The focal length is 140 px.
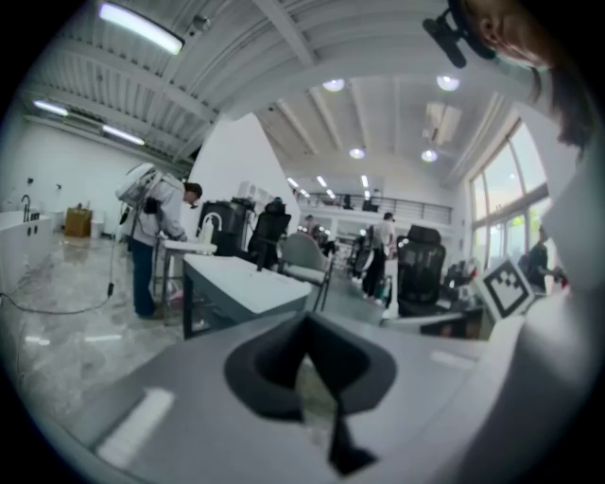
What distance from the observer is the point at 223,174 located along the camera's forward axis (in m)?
2.33

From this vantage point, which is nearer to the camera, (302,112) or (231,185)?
(231,185)

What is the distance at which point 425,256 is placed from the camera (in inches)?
41.16

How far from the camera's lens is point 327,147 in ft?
21.77

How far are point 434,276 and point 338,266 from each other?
15.471 feet

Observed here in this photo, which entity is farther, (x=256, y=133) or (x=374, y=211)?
(x=374, y=211)

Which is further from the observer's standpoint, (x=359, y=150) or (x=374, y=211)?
(x=374, y=211)

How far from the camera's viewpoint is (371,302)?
2156mm

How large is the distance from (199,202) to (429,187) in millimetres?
7232

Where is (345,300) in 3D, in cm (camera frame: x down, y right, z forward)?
(90.6, 64.8, 209.4)

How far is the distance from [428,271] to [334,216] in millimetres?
5438

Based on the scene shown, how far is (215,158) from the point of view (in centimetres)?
175.1

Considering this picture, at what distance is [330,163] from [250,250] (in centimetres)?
650.4

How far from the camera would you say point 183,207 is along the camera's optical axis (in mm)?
1462

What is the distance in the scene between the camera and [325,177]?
6.56 meters

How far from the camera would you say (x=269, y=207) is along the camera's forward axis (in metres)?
1.77

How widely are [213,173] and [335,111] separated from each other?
560.0 cm

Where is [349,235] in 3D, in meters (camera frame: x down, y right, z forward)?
(-0.288, 1.971, 6.039)

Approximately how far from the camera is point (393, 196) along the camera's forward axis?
5.25 meters

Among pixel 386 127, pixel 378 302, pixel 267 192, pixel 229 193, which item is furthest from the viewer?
pixel 386 127

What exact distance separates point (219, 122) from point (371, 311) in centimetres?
349.3

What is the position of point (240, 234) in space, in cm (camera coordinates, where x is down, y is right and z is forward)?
(-9.9, -83.1, 177.0)

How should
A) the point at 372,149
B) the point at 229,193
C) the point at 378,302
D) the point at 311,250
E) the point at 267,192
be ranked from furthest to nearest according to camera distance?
the point at 372,149, the point at 267,192, the point at 229,193, the point at 378,302, the point at 311,250
